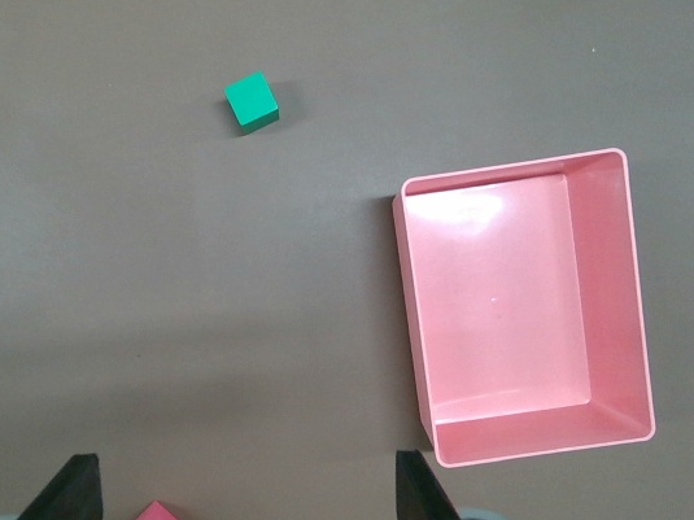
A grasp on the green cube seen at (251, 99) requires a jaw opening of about 4.9 cm.
